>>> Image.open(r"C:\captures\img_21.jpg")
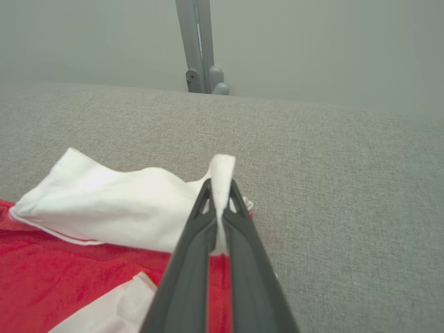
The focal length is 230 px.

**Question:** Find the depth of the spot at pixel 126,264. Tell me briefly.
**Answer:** About 16.2 cm.

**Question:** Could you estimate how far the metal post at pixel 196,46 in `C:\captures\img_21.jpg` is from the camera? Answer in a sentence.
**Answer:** The metal post at pixel 196,46 in `C:\captures\img_21.jpg` sits about 54.7 cm away.

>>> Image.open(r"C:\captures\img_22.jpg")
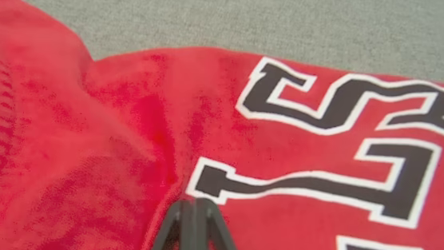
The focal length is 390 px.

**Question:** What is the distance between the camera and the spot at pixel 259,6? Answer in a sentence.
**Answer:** The spot at pixel 259,6 sits about 21.9 cm away.

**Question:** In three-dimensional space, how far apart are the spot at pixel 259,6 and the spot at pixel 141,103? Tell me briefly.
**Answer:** Straight line: 11.7 cm.

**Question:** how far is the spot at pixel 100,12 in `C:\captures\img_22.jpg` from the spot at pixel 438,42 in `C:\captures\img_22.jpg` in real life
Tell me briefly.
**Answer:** Straight line: 17.0 cm.

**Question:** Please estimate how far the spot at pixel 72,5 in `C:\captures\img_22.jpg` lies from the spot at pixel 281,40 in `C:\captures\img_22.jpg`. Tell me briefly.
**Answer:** 10.5 cm

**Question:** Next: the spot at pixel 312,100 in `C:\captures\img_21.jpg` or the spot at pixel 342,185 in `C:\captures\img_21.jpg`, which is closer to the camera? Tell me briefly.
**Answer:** the spot at pixel 342,185 in `C:\captures\img_21.jpg`

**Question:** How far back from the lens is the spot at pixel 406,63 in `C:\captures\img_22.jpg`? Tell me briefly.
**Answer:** About 19.6 cm from the camera.

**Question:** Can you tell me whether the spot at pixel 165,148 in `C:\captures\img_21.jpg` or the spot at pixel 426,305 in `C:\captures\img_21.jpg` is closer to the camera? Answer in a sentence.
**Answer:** The nearer one is the spot at pixel 426,305 in `C:\captures\img_21.jpg`.

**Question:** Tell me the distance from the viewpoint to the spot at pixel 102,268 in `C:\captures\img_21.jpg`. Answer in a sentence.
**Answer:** The camera is 16.2 cm from the spot at pixel 102,268 in `C:\captures\img_21.jpg`.

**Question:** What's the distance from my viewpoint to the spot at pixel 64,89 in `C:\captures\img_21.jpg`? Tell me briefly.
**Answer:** 34.9 cm, roughly.

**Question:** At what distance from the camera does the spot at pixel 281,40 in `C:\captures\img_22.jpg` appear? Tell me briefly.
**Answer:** About 19.7 cm.

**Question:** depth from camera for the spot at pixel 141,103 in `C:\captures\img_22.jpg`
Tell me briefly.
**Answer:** 12.6 cm from the camera.

